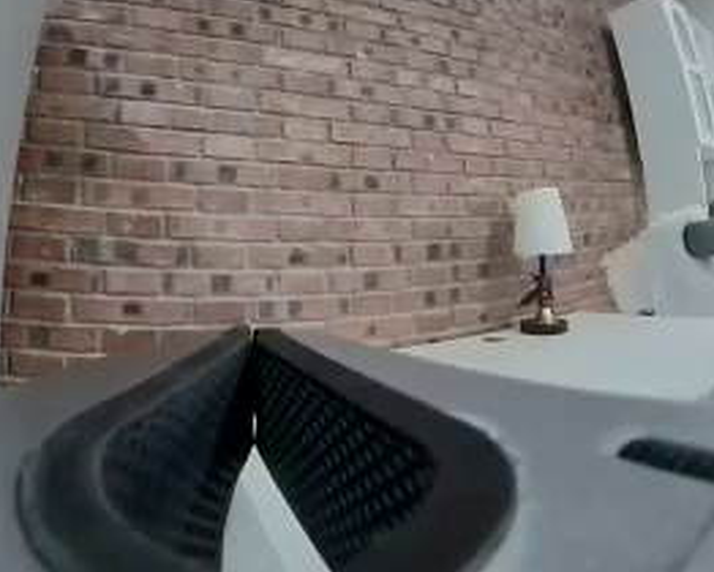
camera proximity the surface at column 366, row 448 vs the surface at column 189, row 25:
the surface at column 366, row 448
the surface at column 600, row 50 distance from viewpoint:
1543 mm
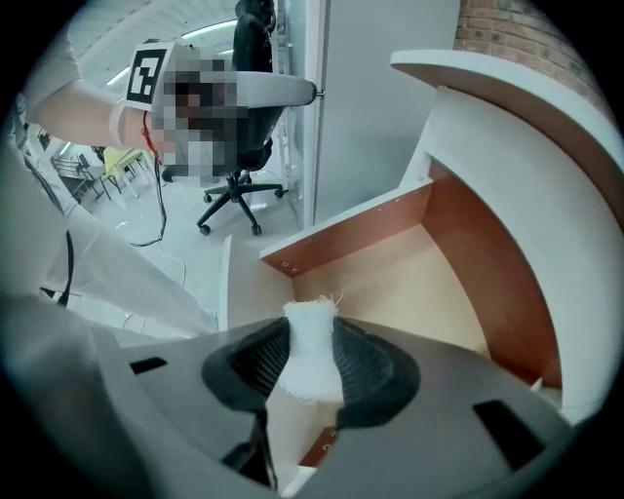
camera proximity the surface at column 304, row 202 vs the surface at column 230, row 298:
the surface at column 230, row 298
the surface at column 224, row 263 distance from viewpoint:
151 mm
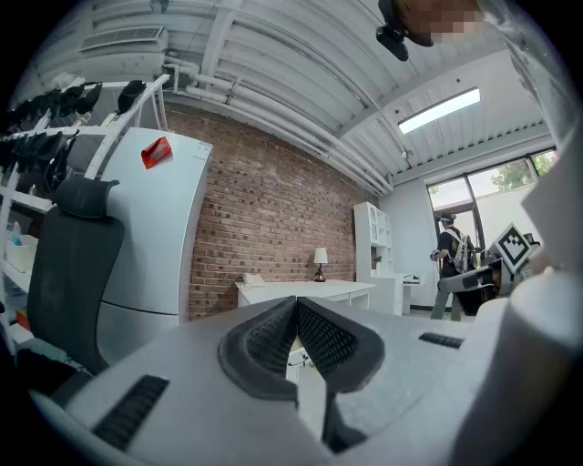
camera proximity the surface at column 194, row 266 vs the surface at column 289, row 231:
the surface at column 194, row 266
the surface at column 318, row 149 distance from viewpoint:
1739 mm
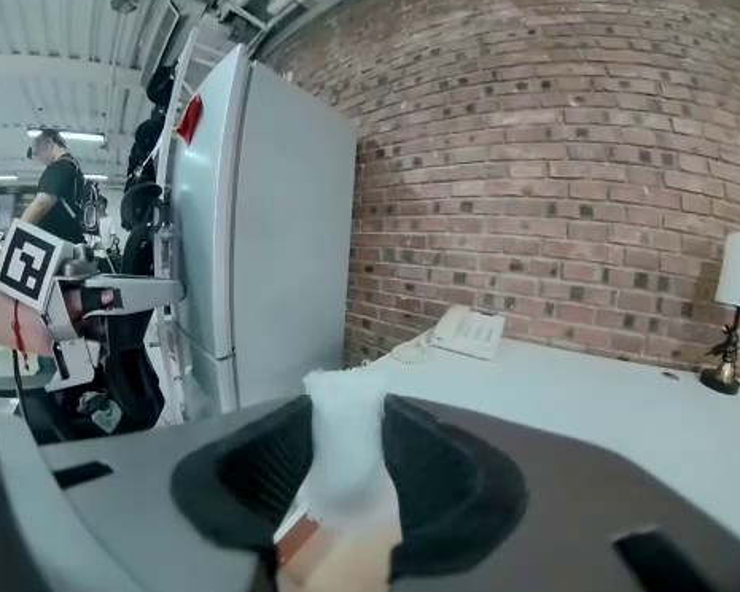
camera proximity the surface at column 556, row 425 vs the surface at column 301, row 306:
the surface at column 556, row 425
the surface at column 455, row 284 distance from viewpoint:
780 mm
